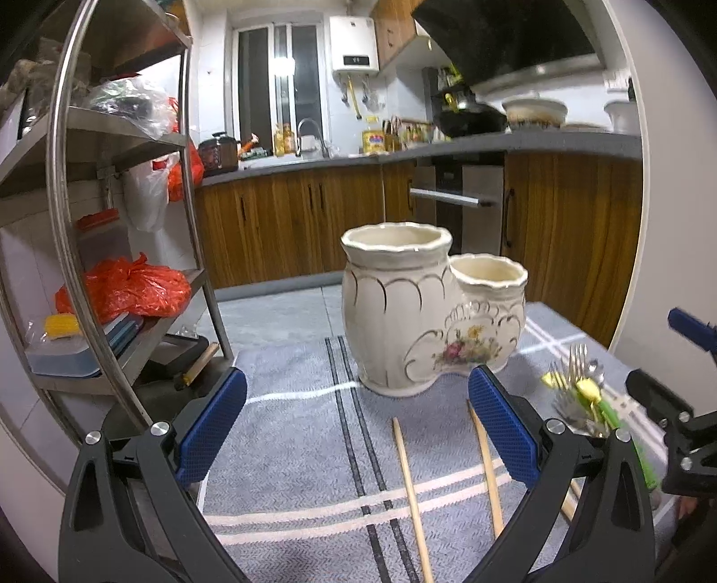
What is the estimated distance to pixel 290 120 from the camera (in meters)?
1.867

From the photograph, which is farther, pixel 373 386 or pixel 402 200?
pixel 402 200

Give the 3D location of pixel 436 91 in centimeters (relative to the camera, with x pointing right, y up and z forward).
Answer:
(56.7, 141.1, 148.2)

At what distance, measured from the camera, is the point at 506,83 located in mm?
929

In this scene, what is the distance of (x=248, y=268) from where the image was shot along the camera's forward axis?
1604mm

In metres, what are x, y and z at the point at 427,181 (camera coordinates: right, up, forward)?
(0.289, 0.448, 1.012)

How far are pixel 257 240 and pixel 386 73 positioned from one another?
163.0cm

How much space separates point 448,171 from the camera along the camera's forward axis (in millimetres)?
849

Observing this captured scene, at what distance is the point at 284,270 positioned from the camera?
1659 millimetres

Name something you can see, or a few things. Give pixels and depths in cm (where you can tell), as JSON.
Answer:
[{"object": "cream ceramic two-pot utensil holder", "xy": [425, 309], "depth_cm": 18.7}, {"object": "grey striped cloth", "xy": [291, 453], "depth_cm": 17.8}, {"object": "steel shelf rack", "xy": [58, 164]}, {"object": "oven", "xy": [457, 202], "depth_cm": 76.6}]

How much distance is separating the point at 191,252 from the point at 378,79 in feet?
6.186

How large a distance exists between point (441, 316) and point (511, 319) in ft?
0.227

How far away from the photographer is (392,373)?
21.1 cm

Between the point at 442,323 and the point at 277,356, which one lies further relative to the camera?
the point at 277,356

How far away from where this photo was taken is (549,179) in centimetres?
44.0

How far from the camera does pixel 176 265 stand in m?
1.219

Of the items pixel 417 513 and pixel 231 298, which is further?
pixel 231 298

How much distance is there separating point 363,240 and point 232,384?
6.55 inches
